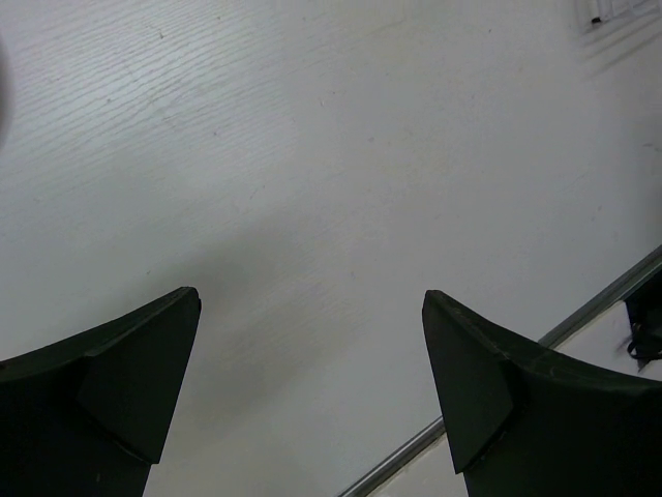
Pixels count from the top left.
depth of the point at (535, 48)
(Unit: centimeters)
40.2 centimeters
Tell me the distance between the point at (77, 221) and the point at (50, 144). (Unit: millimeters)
53 millimeters
